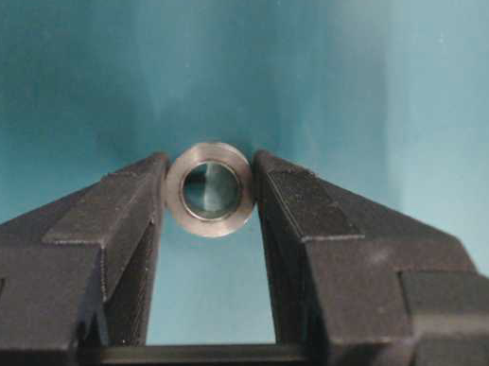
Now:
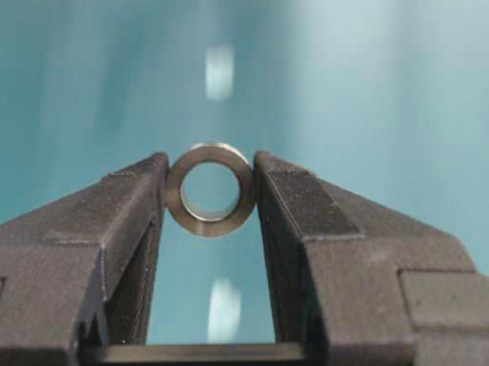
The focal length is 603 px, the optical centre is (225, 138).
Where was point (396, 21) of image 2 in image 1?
out of view
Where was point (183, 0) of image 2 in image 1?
out of view
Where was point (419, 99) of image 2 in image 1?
out of view
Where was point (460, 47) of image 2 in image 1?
out of view
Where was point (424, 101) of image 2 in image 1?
out of view
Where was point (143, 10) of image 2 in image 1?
out of view
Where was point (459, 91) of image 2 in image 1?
out of view
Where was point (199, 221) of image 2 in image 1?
moved
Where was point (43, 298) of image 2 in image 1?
on the gripper
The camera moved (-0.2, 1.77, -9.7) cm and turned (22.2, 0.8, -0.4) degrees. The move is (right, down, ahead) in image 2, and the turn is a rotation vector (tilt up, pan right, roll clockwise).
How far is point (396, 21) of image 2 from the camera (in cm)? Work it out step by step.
Match in image 1: out of view, so can't triangulate
Estimated depth ~ 27.9 cm
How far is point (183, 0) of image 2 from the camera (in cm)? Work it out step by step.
Match in image 1: out of view, so can't triangulate
Estimated depth ~ 27.6 cm
